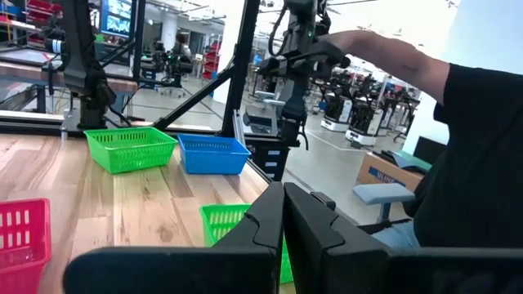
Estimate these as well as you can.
(1) Q: fingertip offset to the red basket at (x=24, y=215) in gripper frame? Report lengths in cm.
Solution: Left: 28.4 centimetres, down: 11.9 centimetres, forward: 15.9 centimetres.
